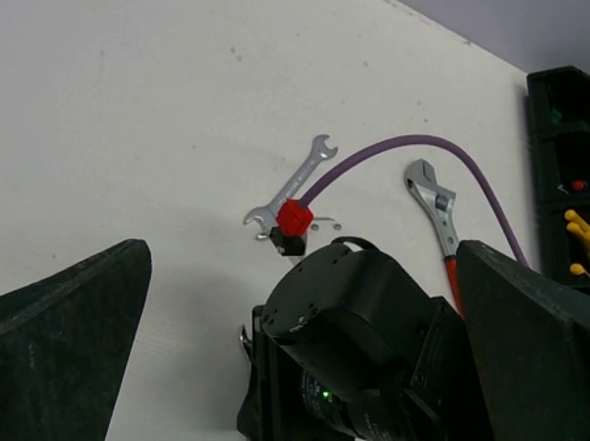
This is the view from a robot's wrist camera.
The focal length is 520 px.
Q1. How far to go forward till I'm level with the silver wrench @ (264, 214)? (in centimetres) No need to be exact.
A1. approximately 22 cm

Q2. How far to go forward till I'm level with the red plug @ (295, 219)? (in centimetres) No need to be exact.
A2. approximately 13 cm

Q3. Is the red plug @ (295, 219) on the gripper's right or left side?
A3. left

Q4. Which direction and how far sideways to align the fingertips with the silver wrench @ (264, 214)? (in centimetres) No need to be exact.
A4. 5 cm to the left

